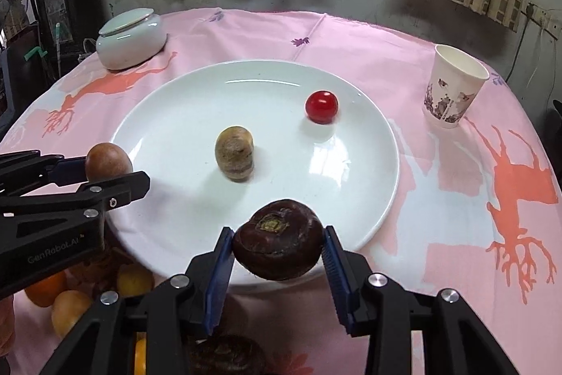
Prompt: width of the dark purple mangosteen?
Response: 39 millimetres.

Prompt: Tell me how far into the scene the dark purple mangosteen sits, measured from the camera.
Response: 101 millimetres.

